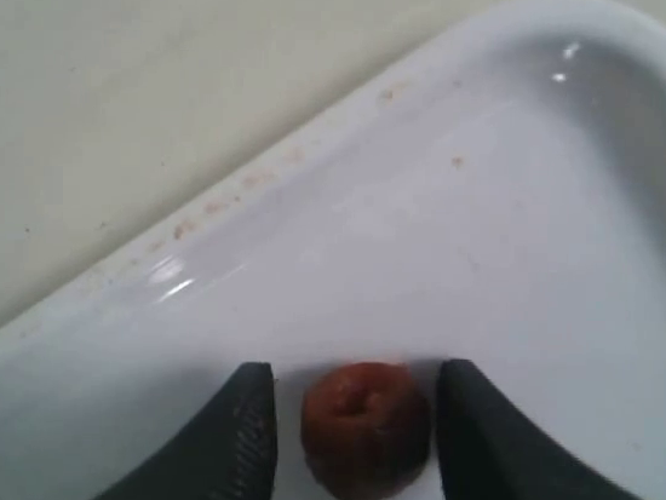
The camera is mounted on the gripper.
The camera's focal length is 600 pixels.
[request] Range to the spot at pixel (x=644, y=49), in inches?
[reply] 3.9 inches
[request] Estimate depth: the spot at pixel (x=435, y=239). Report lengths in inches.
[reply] 4.6 inches
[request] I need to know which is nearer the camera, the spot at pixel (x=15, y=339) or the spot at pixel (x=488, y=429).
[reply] The spot at pixel (x=488, y=429)
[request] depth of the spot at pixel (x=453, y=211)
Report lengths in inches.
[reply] 4.5 inches
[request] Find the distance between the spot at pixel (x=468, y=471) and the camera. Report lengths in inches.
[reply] 3.8 inches
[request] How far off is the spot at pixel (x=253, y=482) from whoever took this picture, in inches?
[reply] 3.9 inches
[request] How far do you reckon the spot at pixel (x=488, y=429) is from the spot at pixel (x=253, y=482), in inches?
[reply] 1.5 inches
